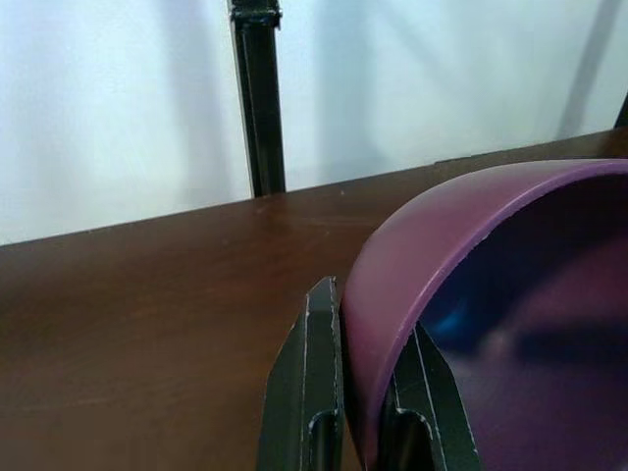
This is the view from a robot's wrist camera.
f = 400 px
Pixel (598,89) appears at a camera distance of 1009 millimeters.
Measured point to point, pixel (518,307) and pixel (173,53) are 632 millimeters apart.
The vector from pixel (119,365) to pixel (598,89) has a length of 1214 millimeters.
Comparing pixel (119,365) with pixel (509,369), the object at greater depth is pixel (119,365).
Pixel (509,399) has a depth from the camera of 135 millimeters.
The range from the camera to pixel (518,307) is 139 millimeters.
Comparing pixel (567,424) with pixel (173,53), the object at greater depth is pixel (173,53).
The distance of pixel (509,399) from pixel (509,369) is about 10 millimeters.
